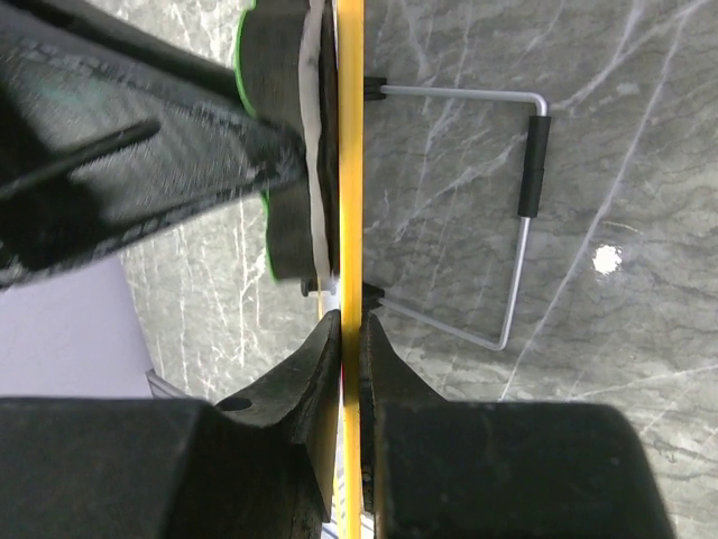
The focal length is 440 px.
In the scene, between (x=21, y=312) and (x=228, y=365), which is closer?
(x=228, y=365)

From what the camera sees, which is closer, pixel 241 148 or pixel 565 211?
pixel 241 148

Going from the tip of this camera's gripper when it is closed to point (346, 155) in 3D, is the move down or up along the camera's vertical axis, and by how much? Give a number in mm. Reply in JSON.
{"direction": "up", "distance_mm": 47}

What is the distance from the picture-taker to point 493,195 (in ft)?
0.835

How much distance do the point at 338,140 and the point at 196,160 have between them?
3.6cm

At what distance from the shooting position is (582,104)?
0.688ft

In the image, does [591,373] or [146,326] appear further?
[146,326]

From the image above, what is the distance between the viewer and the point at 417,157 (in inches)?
10.98

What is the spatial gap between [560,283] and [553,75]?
0.357 feet

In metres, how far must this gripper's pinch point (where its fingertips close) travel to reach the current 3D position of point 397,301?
0.184

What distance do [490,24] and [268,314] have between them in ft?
1.093

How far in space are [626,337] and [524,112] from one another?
0.426ft

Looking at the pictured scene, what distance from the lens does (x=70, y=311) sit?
68.2 centimetres

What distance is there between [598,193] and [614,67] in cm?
5.8

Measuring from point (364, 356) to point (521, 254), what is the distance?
0.176 meters

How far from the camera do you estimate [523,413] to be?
0.033 meters

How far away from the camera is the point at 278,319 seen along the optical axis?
447mm

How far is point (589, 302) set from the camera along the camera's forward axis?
0.238 m

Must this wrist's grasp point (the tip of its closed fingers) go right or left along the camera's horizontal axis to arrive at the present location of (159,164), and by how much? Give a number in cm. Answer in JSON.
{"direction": "left", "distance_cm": 4.8}

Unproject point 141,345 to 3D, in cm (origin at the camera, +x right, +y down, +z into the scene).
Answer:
(-40.0, 13.8, 77.5)

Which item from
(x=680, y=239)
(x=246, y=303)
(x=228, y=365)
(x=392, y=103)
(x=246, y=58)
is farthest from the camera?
(x=228, y=365)

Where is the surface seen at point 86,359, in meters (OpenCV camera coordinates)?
(-0.460, 0.152, 0.714)

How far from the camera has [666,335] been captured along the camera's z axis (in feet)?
0.716

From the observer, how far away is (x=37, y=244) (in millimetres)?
115

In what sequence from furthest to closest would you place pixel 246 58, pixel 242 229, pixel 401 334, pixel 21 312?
pixel 21 312 > pixel 242 229 > pixel 401 334 > pixel 246 58

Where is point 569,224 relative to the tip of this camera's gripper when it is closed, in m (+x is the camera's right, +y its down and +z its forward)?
(0.112, -0.041, 0.083)

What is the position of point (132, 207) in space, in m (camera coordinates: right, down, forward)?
(-0.063, -0.016, 0.117)
